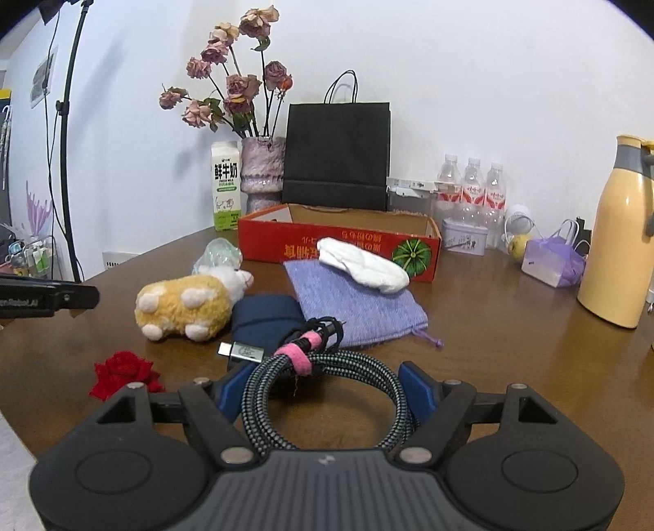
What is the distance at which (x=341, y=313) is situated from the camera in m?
0.27

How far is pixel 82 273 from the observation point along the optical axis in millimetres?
1215

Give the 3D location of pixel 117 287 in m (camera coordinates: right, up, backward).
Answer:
(-0.328, 0.011, -0.392)

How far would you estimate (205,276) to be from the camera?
27.8cm

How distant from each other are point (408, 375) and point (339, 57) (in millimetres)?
860

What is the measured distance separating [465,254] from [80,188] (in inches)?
63.49

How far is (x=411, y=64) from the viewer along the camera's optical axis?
609 mm

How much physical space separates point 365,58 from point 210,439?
889mm

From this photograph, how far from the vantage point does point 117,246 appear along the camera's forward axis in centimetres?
109.2

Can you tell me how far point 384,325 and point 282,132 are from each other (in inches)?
28.11

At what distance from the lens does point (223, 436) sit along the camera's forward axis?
62 mm

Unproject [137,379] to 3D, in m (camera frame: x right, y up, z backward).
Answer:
(-0.137, -0.061, -0.182)

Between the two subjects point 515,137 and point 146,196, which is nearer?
point 515,137

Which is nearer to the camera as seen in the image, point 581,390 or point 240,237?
point 581,390

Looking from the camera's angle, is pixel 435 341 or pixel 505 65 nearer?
pixel 435 341

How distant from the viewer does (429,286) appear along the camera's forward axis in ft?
1.43

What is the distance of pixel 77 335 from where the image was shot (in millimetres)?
262

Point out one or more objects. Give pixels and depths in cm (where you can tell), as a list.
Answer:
- red fabric rose (123, 370): 17.8 cm
- white sock (362, 266): 30.8 cm
- milk carton (226, 184): 70.5 cm
- black paper bag (337, 151): 65.5 cm
- purple cloth bag (356, 302): 28.9 cm
- braided coiled cable (327, 376)
